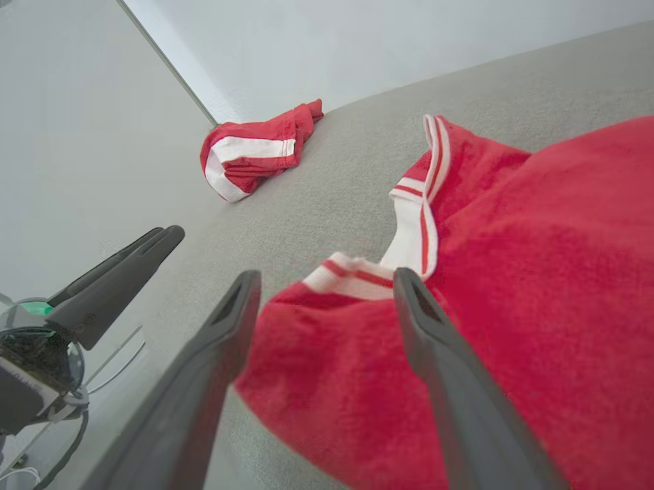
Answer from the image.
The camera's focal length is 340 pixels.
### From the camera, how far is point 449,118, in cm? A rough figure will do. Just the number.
31

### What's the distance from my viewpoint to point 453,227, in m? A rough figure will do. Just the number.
0.16

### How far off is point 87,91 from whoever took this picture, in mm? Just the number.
944

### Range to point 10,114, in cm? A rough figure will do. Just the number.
85

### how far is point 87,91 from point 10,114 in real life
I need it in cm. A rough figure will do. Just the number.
19

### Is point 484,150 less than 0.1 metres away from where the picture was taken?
no

